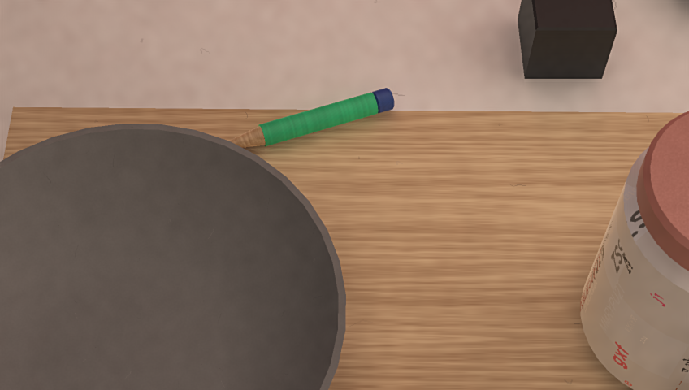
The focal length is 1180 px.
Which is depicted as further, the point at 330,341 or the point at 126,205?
the point at 126,205

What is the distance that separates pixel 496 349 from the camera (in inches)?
19.77

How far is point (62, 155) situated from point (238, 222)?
0.267 feet

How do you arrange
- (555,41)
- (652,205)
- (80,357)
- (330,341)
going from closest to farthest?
(652,205) → (330,341) → (80,357) → (555,41)

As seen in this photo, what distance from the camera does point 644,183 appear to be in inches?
16.42

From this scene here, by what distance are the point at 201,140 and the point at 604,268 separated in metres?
0.178

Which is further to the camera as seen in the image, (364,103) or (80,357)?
(364,103)

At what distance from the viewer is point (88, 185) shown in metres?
0.518

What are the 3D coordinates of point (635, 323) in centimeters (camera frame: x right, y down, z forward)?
(11.1, 4.9, 45.2)

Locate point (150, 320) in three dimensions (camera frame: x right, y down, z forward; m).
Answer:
(-0.082, 0.053, 0.502)

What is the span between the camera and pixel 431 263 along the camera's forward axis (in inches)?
20.64

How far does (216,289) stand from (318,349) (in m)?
0.064

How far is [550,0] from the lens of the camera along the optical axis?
1.834 ft

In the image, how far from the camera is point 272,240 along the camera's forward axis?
1.657 ft

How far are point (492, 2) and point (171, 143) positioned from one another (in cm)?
19.5

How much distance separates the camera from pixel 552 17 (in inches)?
21.78

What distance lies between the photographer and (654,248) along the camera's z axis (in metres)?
0.420
